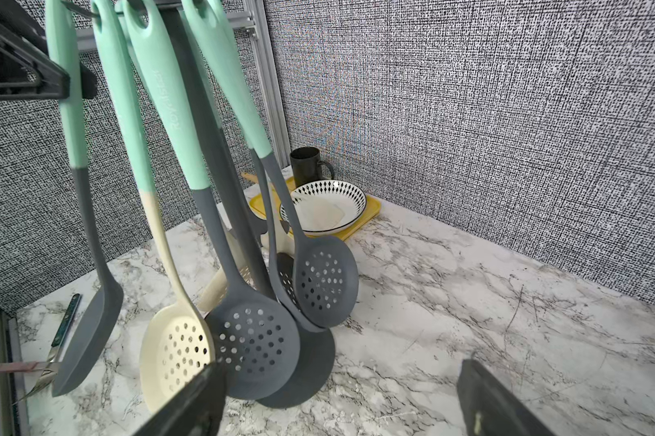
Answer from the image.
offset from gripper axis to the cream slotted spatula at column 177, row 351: 15.9 centimeters left / 13.1 centimeters down.
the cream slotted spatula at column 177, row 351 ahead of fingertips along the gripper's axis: 11.9 centimeters.
